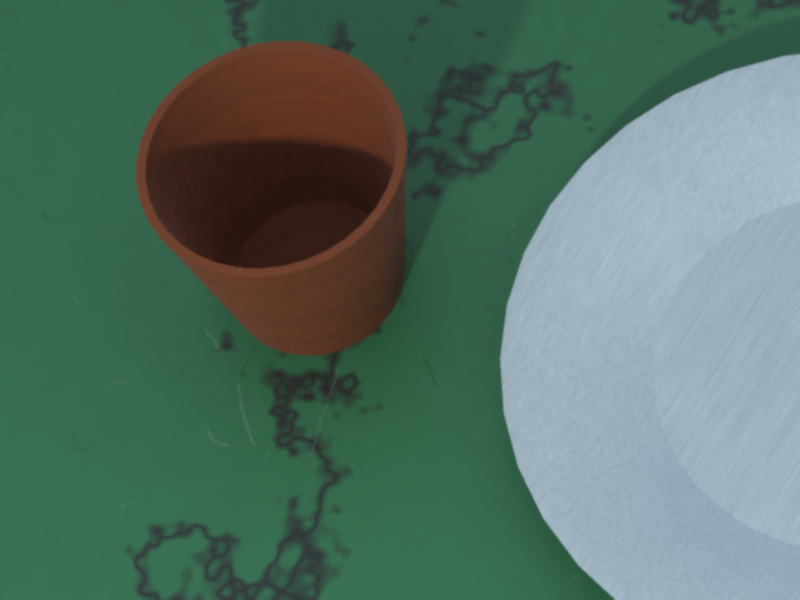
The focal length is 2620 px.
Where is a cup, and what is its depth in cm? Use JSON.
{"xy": [283, 191], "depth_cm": 87.2}
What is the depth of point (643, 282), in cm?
83.9
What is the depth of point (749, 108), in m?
0.856
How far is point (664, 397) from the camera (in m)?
0.823
